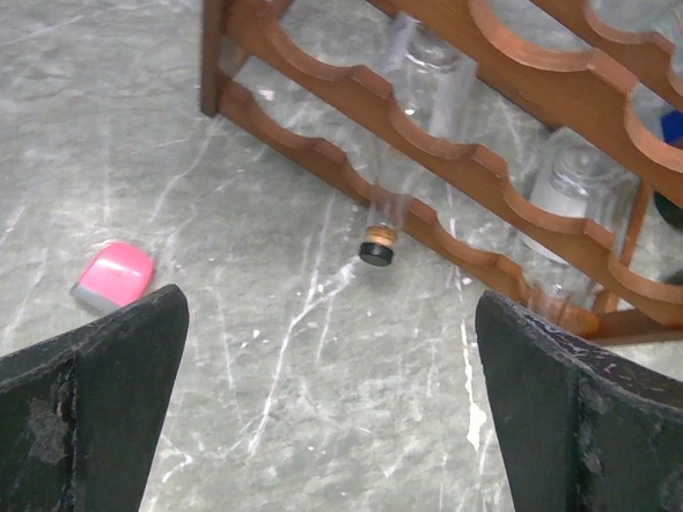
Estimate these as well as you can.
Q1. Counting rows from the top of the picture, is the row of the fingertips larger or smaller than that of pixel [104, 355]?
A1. smaller

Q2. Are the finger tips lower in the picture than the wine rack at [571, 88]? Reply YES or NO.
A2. YES

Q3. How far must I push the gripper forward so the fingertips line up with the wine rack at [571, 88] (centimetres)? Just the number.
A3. 13.4

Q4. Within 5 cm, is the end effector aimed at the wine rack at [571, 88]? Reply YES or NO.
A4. NO

